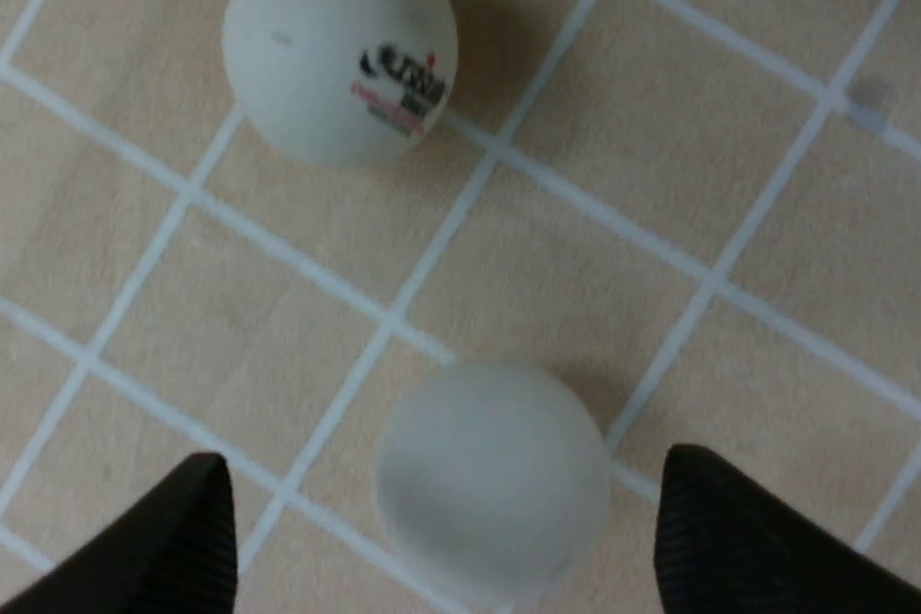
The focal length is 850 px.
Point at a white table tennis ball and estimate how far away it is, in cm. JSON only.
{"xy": [339, 17], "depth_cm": 13.1}
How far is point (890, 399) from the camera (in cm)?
16.0
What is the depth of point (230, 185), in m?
0.172
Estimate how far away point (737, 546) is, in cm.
9.1
